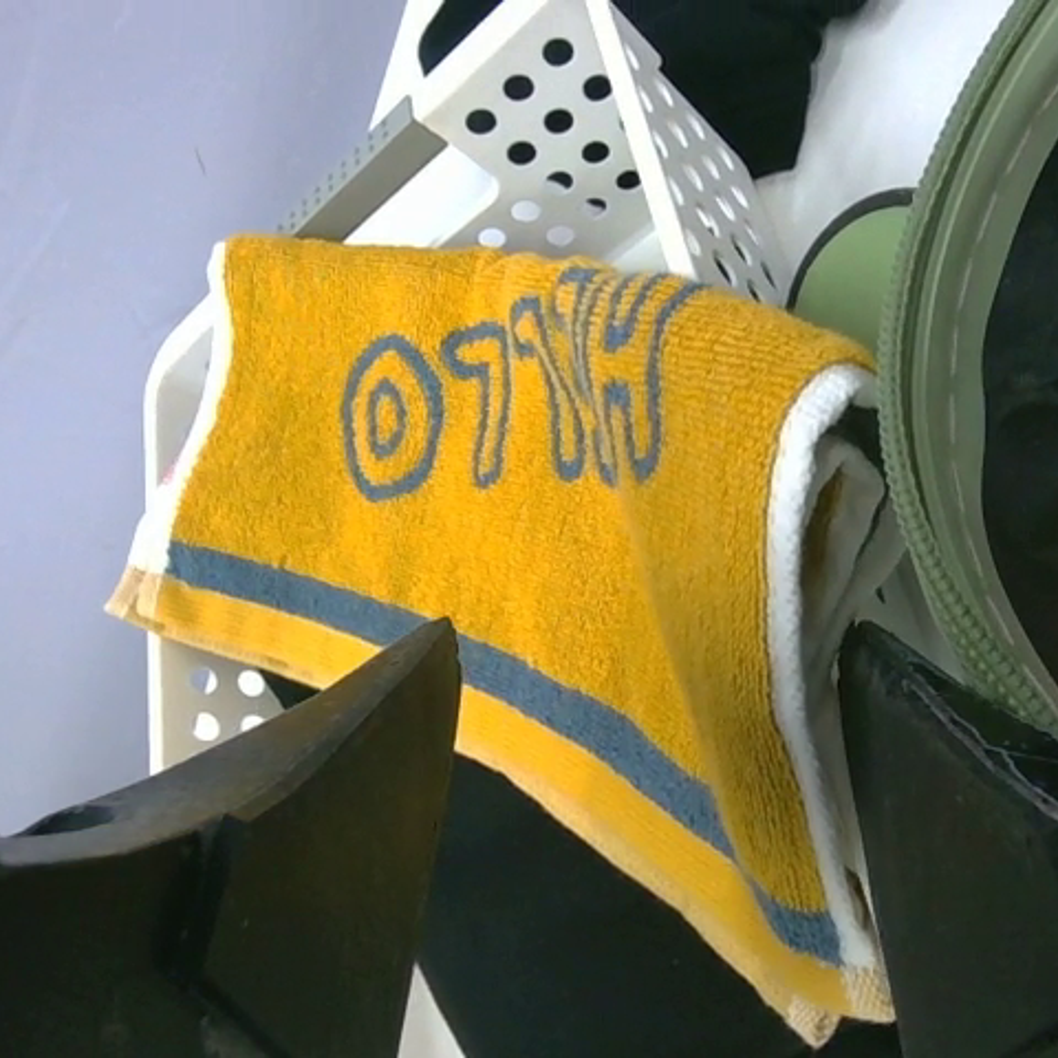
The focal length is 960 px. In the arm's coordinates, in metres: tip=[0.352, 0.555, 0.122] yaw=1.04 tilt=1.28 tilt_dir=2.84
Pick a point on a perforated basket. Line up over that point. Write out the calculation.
Perforated basket: pixel (587, 170)
Where the gripper would land: (678, 648)
Offset right in the image ≈ -0.068 m
Offset up in the image ≈ 0.159 m
Image right, in the arm's axes = (cos(yaw), sin(yaw)) = (cos(1.04), sin(1.04)) = (0.506, 0.862)
Image up, in the arm's axes = (-sin(yaw), cos(yaw)) = (-0.862, 0.506)
Move = offset right × image right + offset up × image up = -0.068 × (0.506, 0.862) + 0.159 × (-0.862, 0.506) = (-0.171, 0.022) m
Goal = tip + move = (0.352, 0.555) + (-0.171, 0.022) = (0.181, 0.577) m
Length of the move = √((-0.171)² + 0.022²) = 0.172 m
Already lined up (within 0.02 m)? 0.172 ≥ 0.02, so no
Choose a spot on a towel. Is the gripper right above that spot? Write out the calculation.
Towel: pixel (514, 441)
Where the gripper would land: (678, 648)
Offset right in the image ≈ -0.075 m
Offset up in the image ≈ 0.067 m
Image right, in the arm's axes = (cos(yaw), sin(yaw)) = (cos(1.04), sin(1.04)) = (0.506, 0.862)
Image up, in the arm's axes = (-sin(yaw), cos(yaw)) = (-0.862, 0.506)
Move = offset right × image right + offset up × image up = -0.075 × (0.506, 0.862) + 0.067 × (-0.862, 0.506) = (-0.096, -0.031) m
Goal = tip + move = (0.352, 0.555) + (-0.096, -0.031) = (0.256, 0.524) m
Length of the move = √((-0.096)² + (-0.031)²) = 0.101 m
Lined up (within 0.02 m)? 0.101 ≥ 0.02, so no
